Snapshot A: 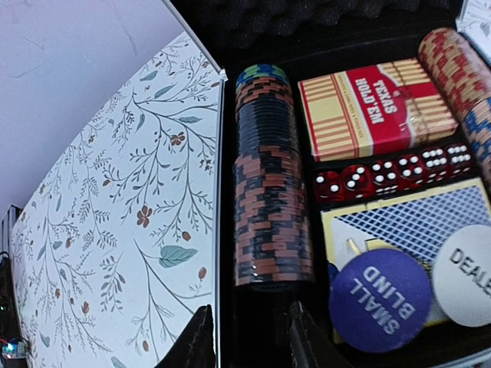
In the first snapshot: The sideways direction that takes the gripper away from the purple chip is left.
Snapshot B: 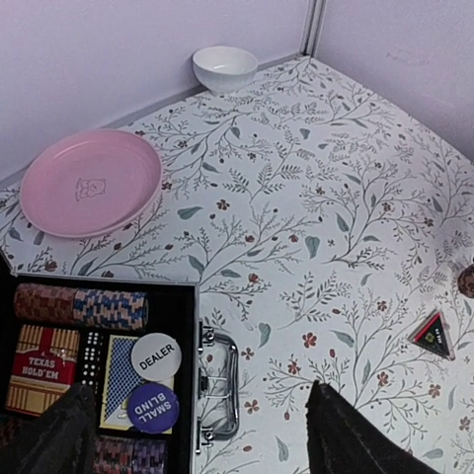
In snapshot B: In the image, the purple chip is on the left.
